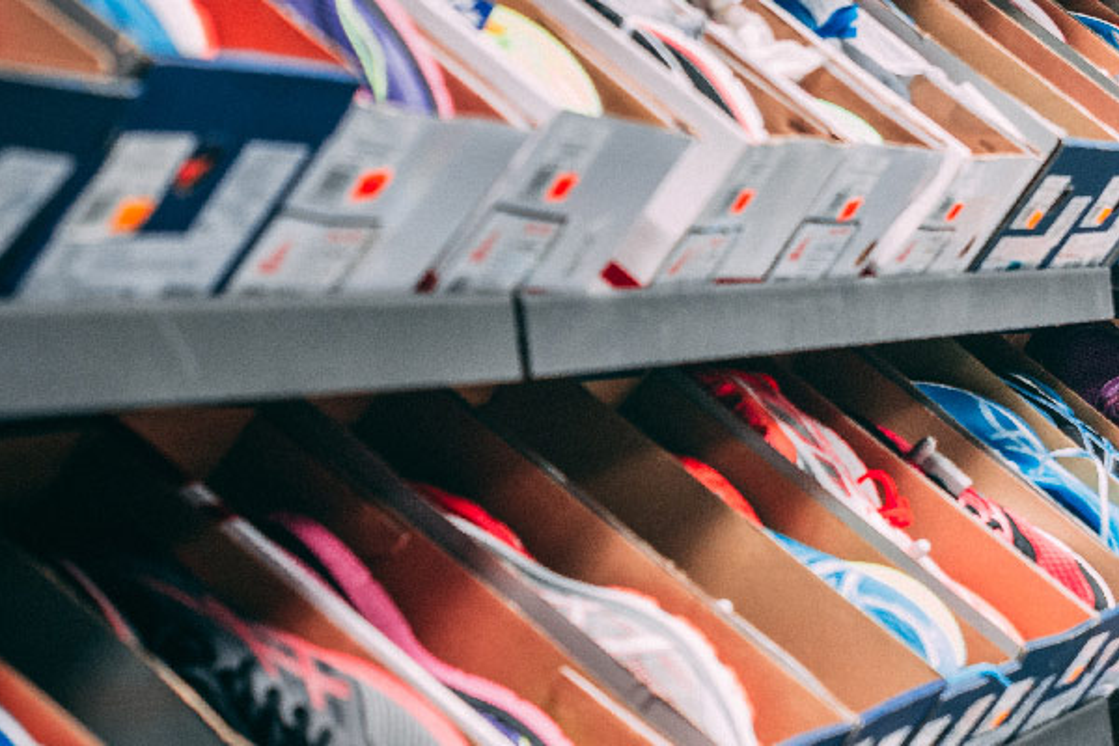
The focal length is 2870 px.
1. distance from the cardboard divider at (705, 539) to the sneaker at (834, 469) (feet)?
0.7 feet
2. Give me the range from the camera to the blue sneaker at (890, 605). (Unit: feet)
6.1 feet
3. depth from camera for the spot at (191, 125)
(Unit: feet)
4.2 feet
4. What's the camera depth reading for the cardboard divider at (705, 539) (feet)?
6.1 feet
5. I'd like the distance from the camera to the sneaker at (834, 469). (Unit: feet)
6.7 feet
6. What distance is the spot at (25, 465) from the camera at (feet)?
5.8 feet
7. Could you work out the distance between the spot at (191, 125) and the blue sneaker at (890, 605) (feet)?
2.4 feet
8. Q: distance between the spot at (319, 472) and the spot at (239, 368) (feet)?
1.1 feet
